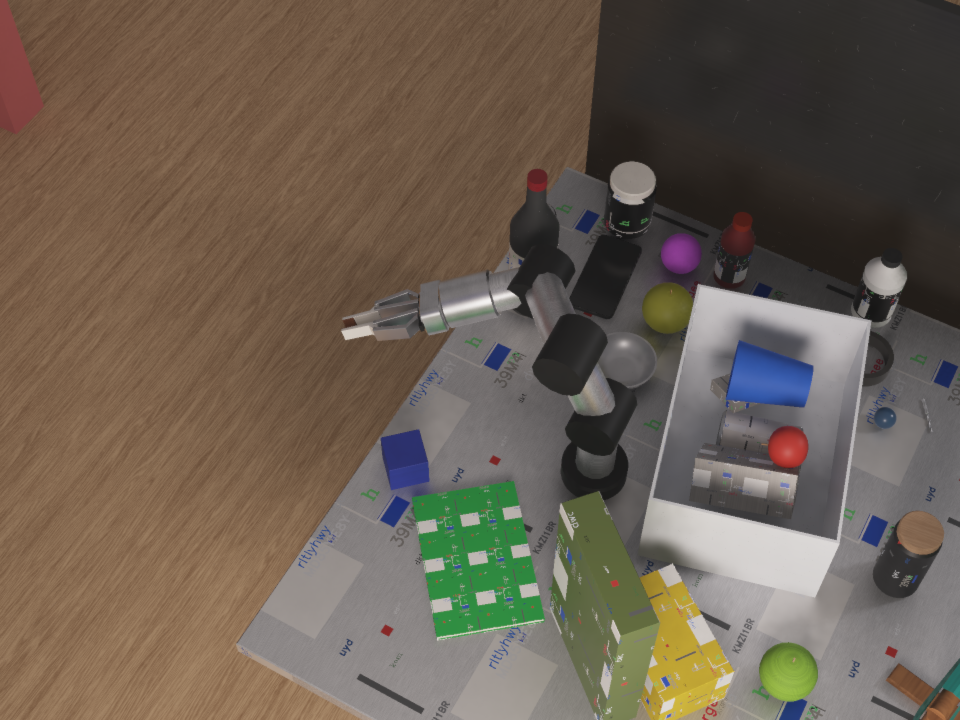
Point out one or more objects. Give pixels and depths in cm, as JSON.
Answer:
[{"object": "box", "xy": [743, 481], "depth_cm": 207.4}]

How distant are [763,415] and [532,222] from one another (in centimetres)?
46.9

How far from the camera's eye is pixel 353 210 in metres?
3.348

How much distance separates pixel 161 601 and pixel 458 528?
90.0cm

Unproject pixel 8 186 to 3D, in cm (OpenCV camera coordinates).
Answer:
(-109.0, -40.1, 338.5)

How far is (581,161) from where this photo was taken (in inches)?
135.17

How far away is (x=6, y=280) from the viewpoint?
323.4 centimetres

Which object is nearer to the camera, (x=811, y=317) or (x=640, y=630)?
(x=640, y=630)

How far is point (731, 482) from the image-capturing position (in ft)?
6.821

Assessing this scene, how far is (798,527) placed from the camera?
7.096 ft

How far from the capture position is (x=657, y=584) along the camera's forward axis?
2.007 m

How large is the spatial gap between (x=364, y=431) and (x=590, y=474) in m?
0.947

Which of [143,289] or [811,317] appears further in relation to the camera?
[143,289]

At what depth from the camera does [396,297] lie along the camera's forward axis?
2.227 m

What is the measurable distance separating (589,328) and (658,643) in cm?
43.2

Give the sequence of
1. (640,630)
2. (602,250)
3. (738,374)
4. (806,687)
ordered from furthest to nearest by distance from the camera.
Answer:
(602,250) > (738,374) > (806,687) > (640,630)

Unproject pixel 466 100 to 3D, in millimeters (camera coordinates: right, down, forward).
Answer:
(-33, -627, 3541)

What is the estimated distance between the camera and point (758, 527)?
1983mm
